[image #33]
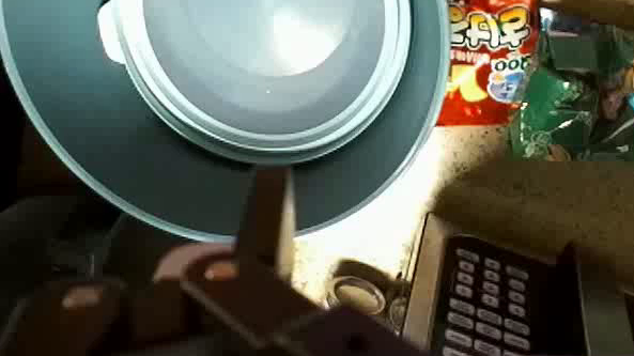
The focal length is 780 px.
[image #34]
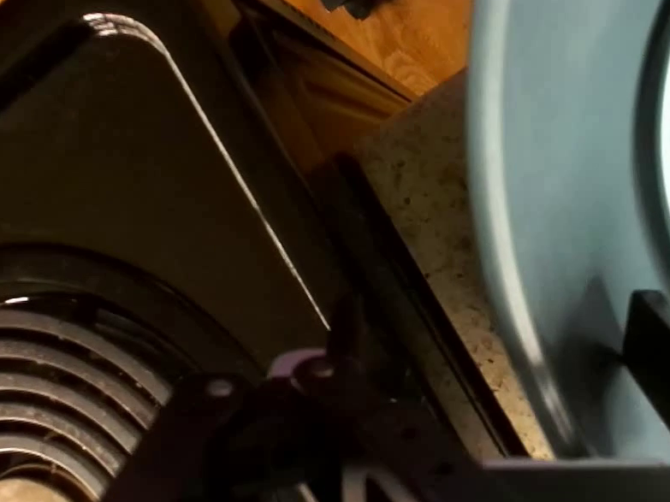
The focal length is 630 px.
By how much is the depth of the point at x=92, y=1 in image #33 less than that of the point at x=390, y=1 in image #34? 0.510 m
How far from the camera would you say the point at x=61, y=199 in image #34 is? 0.241 m
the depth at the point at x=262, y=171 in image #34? 0.212 m
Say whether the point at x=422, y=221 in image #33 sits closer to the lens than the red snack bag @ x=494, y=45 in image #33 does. Nope
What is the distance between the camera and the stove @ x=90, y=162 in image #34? 0.235 m
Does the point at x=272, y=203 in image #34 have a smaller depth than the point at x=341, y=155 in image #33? Yep
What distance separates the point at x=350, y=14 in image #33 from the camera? 0.551 m
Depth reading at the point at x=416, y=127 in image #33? 0.481 m
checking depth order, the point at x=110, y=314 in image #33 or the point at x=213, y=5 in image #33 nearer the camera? The point at x=110, y=314 in image #33
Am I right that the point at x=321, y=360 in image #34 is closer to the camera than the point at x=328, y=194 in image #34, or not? Yep
